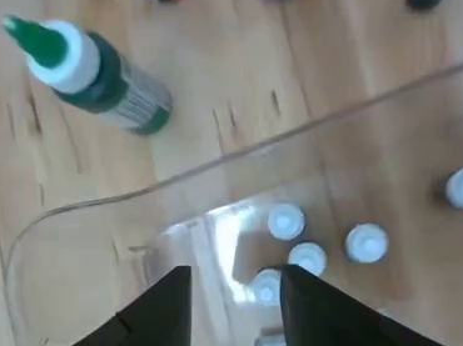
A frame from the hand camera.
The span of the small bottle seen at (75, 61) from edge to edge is 3 cm.
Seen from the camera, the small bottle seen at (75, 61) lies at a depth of 17 cm.
